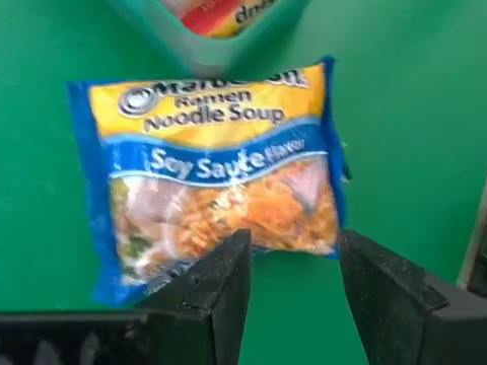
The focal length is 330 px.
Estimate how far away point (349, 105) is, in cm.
22.8
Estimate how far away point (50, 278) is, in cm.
16.8
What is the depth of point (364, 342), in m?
0.087
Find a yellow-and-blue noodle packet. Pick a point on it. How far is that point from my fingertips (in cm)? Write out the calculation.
Where the fingertips would meet: pixel (297, 242), depth ≈ 11.0 cm
Yellow-and-blue noodle packet: pixel (215, 174), depth ≈ 15.7 cm
Forward = object depth - fingertip depth = 15.7 - 11.0 = 4.7 cm
Right of the fingertips ≈ -3.4 cm
Down from the fingertips ≈ -2.4 cm
Straight-line distance = √(forward² + right² + down²) = √(4.7² + (-3.4)² + (-2.4)²) = 6.3 cm
